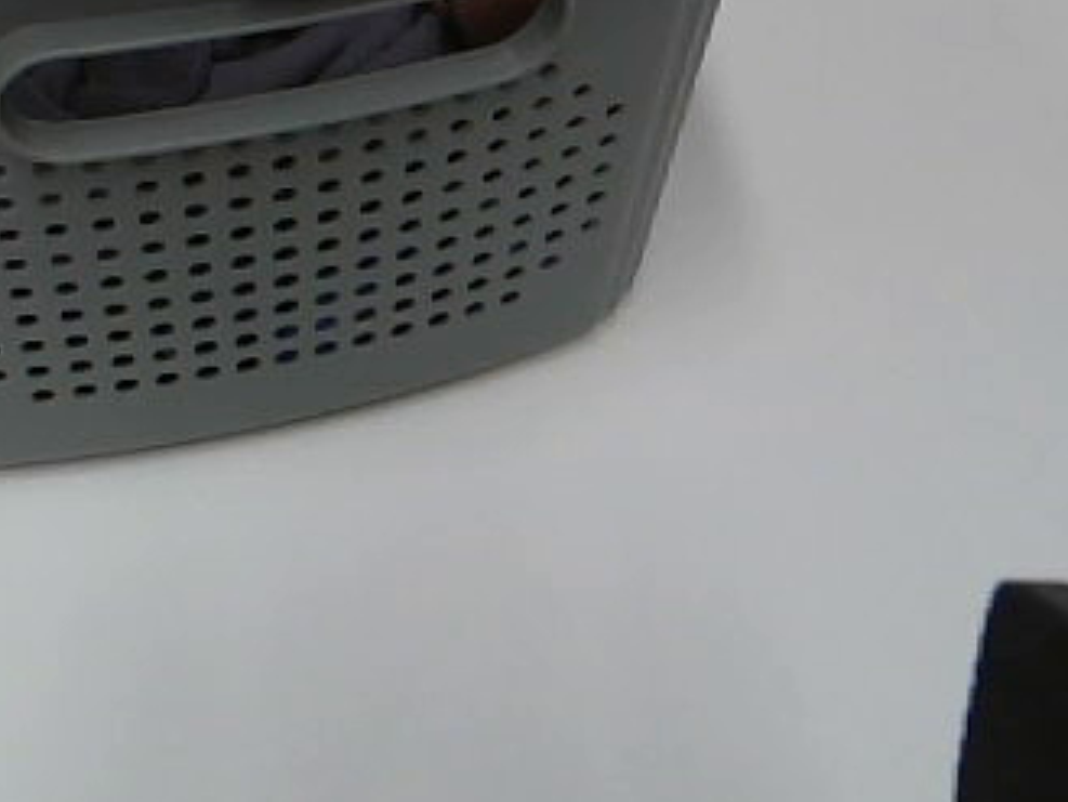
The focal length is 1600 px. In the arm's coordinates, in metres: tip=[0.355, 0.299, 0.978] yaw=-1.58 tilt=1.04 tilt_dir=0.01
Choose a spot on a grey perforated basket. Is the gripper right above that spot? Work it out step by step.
Grey perforated basket: at (251, 225)
Going straight down, the gripper lands: below the image
Gap right in the image ≈ -0.020 m
Gap up in the image ≈ 0.185 m
Image right, in the arm's axes = (cos(yaw), sin(yaw)) = (cos(-1.58), sin(-1.58)) = (-0.009, -1.000)
Image up, in the arm's axes = (-sin(yaw), cos(yaw)) = (1.000, -0.009)
Move = gap right * image right + gap up * image up = -0.020 * (-0.009, -1.000) + 0.185 * (1.000, -0.009) = (0.185, 0.018) m
Target = tip + move = (0.355, 0.299) + (0.185, 0.018) = (0.540, 0.317) m
Distance to move = sqrt(0.185^2 + 0.018^2) = 0.186 m
Lined up (within 0.02 m)? 0.186 >= 0.02, so no
